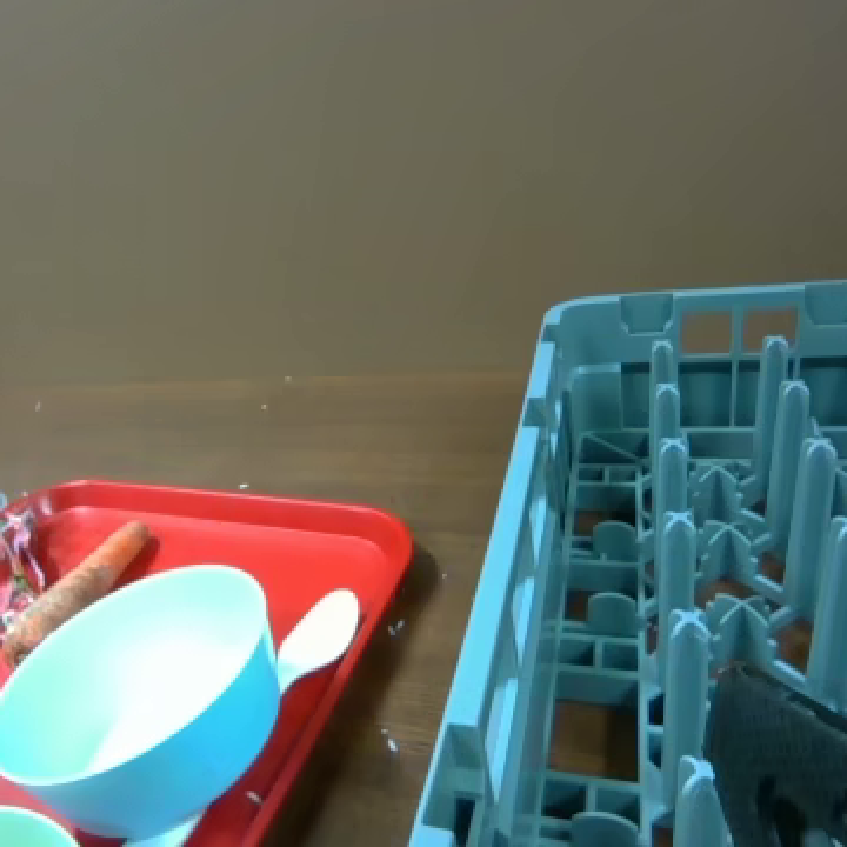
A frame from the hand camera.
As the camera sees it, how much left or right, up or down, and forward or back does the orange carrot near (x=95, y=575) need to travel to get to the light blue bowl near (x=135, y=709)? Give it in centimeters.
4.2 right / 4.6 down / 7.2 back
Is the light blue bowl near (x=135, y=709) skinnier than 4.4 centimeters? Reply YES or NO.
NO
